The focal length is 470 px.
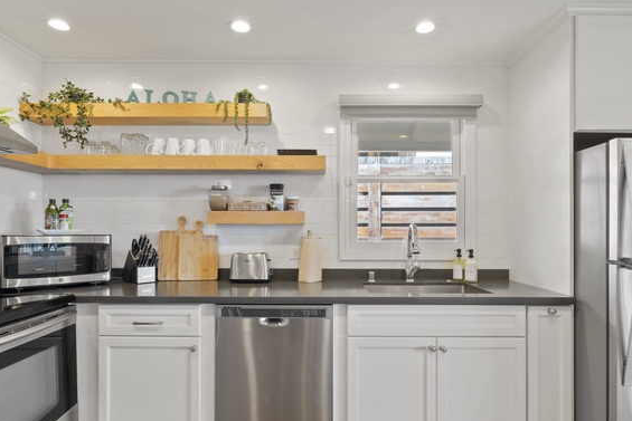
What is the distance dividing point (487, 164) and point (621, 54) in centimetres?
99

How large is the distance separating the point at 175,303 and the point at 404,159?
5.78 feet

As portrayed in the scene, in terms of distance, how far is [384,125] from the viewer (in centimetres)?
323

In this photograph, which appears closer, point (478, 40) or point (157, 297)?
point (157, 297)

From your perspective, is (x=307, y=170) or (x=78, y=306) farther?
(x=307, y=170)

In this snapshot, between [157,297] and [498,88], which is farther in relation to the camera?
[498,88]

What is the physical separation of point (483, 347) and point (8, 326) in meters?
2.15

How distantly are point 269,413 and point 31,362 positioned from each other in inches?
43.8

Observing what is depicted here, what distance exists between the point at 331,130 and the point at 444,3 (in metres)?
1.08

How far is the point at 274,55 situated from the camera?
3.12 m

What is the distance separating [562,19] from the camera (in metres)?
2.49

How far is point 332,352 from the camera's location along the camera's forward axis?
2376mm

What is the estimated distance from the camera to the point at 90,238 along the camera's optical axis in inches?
109

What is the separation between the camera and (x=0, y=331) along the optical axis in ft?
5.88

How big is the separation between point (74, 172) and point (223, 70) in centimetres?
119

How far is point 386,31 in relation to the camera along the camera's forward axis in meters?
2.73

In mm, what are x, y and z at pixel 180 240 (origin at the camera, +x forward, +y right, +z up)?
(3029, -868, -199)

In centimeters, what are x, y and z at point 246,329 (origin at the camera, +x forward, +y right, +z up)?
(238, -35, -61)

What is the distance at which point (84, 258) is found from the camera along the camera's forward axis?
8.98 feet

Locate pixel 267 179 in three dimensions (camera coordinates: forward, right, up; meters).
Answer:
(3.19, -0.32, 0.21)

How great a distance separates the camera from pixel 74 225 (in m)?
3.12
